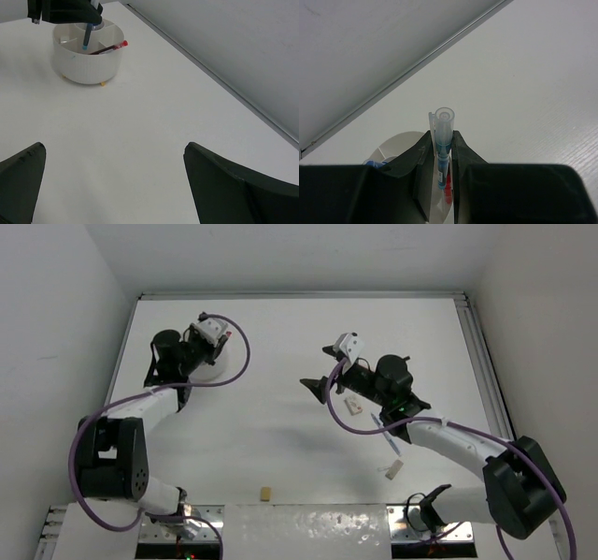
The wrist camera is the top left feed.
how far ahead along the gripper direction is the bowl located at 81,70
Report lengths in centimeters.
28.6
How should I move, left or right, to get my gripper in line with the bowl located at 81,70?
left
